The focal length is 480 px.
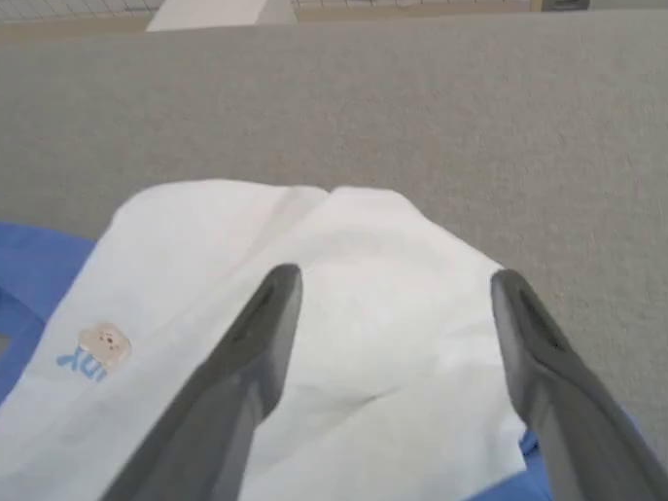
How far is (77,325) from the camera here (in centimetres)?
26.1

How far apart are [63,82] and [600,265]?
1.523 ft

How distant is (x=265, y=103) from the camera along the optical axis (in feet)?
1.185

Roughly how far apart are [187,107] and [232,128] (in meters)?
0.053

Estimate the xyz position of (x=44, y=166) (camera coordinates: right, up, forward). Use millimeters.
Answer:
(-221, 64, 381)

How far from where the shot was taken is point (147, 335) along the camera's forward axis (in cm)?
24.7

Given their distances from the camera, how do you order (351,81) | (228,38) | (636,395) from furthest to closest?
(228,38) → (351,81) → (636,395)

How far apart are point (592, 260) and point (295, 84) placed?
0.247 m

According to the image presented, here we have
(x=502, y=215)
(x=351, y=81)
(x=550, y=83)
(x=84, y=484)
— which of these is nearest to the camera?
(x=84, y=484)

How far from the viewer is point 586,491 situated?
0.194 feet

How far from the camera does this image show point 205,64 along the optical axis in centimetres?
40.8

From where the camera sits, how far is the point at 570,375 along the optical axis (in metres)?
0.073

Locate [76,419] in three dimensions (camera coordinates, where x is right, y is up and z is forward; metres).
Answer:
(-0.118, -0.078, 0.232)

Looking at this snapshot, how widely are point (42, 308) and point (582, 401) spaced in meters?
0.310

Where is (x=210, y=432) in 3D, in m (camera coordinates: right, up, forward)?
(-0.017, -0.026, 0.071)

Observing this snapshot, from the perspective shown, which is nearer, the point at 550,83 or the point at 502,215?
the point at 502,215

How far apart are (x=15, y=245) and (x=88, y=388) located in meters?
0.146

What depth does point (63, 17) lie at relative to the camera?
111.6 cm

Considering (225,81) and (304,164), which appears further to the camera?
(225,81)

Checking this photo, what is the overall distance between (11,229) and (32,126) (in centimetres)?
12.0

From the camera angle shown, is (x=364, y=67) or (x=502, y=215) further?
(x=364, y=67)

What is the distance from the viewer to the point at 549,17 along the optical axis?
36.2 cm

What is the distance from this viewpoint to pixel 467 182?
11.05 inches
